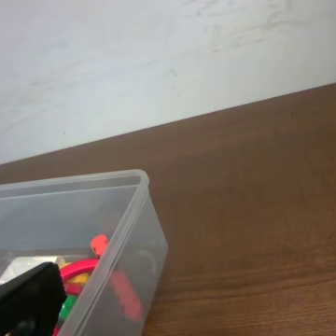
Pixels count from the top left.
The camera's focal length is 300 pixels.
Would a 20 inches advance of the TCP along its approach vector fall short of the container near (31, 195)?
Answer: no
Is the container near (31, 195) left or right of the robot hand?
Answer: left
